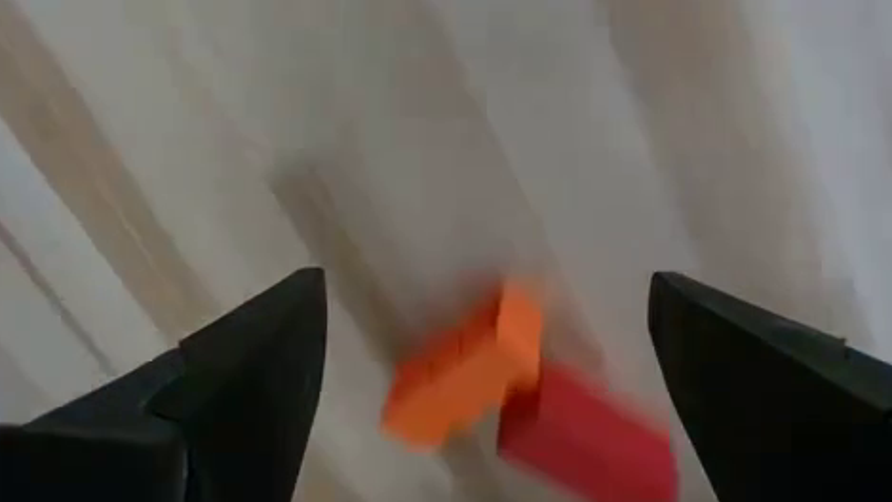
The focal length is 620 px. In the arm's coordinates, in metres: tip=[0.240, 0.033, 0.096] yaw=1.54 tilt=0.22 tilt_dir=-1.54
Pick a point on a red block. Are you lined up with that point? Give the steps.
Red block: at (575, 436)
Where the gripper would land: (536, 135)
Gap right in the picture ≈ 0.021 m
Gap up in the picture ≈ -0.098 m
Picture right, in the arm's axes = (cos(yaw), sin(yaw)) = (cos(1.54), sin(1.54)) = (0.031, 1.000)
Picture up, in the arm's axes = (-sin(yaw), cos(yaw)) = (-1.000, 0.031)
Move = gap right * picture right + gap up * picture up = 0.021 * (0.031, 1.000) + (-0.098) * (-1.000, 0.031) = (0.099, 0.018) m
New position = tip + move = (0.240, 0.033) + (0.099, 0.018) = (0.339, 0.051) m
Length of the move = sqrt(0.099^2 + 0.018^2) = 0.101 m
Lined up (within 0.02 m)? 0.101 >= 0.02, so no
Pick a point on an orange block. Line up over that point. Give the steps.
Orange block: at (478, 360)
Where the gripper would land: (536, 135)
Gap right in the picture ≈ -0.014 m
Gap up in the picture ≈ -0.071 m
Picture right, in the arm's axes = (cos(yaw), sin(yaw)) = (cos(1.54), sin(1.54)) = (0.031, 1.000)
Picture up, in the arm's axes = (-sin(yaw), cos(yaw)) = (-1.000, 0.031)
Move = gap right * picture right + gap up * picture up = -0.014 * (0.031, 1.000) + (-0.071) * (-1.000, 0.031) = (0.071, -0.016) m
New position = tip + move = (0.240, 0.033) + (0.071, -0.016) = (0.311, 0.017) m
Length of the move = sqrt(0.071^2 + (-0.016)^2) = 0.073 m
Lined up to begin with (within 0.02 m)? 0.073 >= 0.02, so no
